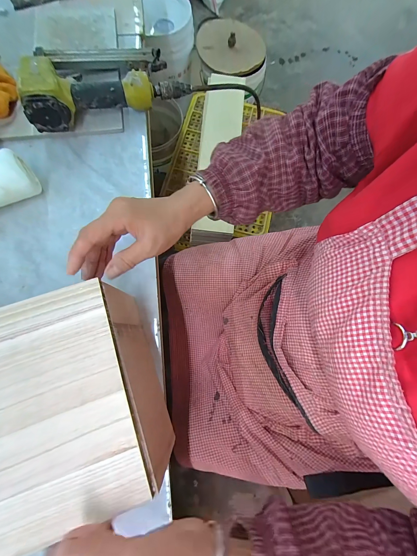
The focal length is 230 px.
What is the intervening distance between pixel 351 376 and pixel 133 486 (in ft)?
0.649

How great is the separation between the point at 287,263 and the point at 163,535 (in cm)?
33.9

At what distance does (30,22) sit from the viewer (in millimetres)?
432

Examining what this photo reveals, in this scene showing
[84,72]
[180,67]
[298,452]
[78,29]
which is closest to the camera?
[298,452]

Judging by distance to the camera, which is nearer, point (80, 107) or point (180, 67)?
point (80, 107)

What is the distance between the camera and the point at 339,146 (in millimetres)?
232

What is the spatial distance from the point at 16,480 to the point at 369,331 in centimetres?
30.2

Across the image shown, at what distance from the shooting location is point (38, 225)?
0.347m

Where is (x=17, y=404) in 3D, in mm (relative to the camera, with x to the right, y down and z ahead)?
(-163, 109, 194)

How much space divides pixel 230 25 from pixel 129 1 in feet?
2.356

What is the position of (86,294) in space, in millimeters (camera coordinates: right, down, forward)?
(-118, 16, 221)

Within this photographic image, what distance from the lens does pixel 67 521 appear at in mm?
176

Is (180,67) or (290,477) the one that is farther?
(180,67)

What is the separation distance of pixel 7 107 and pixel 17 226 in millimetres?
215

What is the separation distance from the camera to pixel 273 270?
387mm

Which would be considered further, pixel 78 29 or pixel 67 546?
pixel 78 29

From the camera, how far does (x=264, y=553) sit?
0.593ft

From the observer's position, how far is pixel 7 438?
0.189 meters

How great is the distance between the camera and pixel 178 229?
24.1 centimetres

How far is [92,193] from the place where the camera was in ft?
1.219

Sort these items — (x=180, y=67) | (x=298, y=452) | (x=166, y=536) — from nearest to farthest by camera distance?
(x=166, y=536)
(x=298, y=452)
(x=180, y=67)

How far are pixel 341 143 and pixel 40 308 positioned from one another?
1.108 ft

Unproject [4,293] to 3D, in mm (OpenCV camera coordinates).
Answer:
(-290, 22, 322)
